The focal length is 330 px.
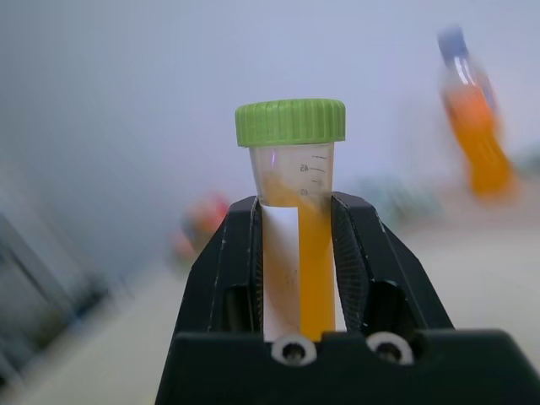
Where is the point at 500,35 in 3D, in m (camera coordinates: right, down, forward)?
(0.325, -0.235, 0.466)

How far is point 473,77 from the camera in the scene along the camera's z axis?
17.32 inches

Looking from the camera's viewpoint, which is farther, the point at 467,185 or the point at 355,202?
the point at 467,185

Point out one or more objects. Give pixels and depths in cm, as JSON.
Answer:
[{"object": "tube", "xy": [298, 252], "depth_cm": 9.8}]

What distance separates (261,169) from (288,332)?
52 millimetres

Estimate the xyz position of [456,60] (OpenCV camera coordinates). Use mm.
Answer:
(250, -190, 441)

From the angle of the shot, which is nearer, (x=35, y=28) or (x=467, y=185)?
(x=467, y=185)

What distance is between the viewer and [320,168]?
93mm

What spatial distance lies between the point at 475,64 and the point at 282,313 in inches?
18.97

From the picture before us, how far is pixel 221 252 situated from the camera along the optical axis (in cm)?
7.3

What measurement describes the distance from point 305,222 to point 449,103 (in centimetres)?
46.9

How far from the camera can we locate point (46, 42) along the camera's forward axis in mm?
884

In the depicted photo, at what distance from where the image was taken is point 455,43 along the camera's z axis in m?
0.43

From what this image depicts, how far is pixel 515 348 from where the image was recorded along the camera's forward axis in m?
0.06

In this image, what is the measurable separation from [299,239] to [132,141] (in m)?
0.94

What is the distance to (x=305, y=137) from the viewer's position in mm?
87

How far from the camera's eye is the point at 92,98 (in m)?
0.91
